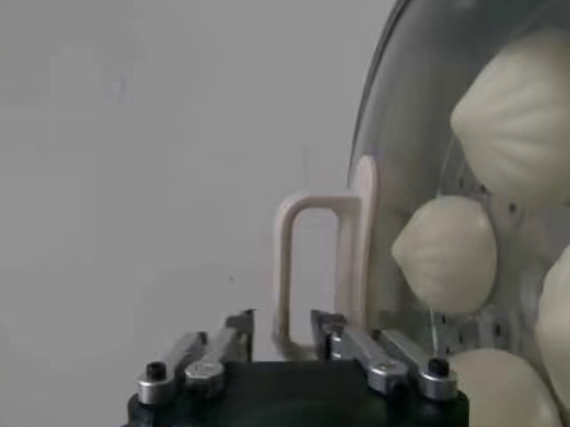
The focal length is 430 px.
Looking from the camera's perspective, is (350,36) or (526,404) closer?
(526,404)

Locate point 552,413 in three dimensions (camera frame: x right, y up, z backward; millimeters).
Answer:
(121, -90, -196)

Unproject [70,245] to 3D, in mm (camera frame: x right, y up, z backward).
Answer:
(-262, -39, -504)

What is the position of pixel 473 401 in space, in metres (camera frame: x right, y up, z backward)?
(0.091, -0.092, -0.209)

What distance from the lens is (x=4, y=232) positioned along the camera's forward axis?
49.8 centimetres

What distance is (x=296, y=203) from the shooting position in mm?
238

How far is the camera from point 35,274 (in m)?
0.505

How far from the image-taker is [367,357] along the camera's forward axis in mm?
164

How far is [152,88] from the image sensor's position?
494 mm

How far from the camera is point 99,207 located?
1.649ft

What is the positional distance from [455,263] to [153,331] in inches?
15.50

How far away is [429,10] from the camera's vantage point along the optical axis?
232 millimetres

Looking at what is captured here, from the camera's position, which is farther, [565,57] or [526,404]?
[526,404]

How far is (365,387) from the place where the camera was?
0.153 meters

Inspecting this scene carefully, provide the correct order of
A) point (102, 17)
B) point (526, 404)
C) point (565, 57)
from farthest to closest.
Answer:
point (102, 17)
point (526, 404)
point (565, 57)

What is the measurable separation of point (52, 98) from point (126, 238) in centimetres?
18.6

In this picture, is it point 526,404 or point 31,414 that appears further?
point 31,414

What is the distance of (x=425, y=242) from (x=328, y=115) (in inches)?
10.86

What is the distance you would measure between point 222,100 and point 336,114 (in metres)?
0.136

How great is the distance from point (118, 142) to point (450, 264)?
1.304ft

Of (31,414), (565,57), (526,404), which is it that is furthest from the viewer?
(31,414)

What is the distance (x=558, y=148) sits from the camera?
0.176 metres

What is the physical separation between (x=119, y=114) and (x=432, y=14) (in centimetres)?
37.8
